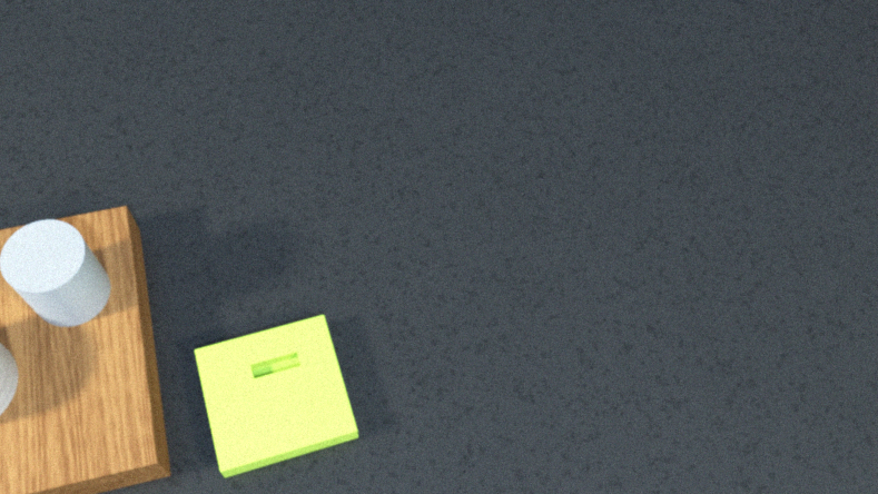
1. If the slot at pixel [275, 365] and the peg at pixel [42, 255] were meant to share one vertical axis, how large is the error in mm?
113 millimetres
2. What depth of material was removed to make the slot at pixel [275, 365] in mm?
7 millimetres
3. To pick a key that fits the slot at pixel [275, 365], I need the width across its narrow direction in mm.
8 millimetres
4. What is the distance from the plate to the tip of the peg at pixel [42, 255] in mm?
43 millimetres
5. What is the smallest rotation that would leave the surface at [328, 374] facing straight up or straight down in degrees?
0°
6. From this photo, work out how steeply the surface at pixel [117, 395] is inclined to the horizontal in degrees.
0°
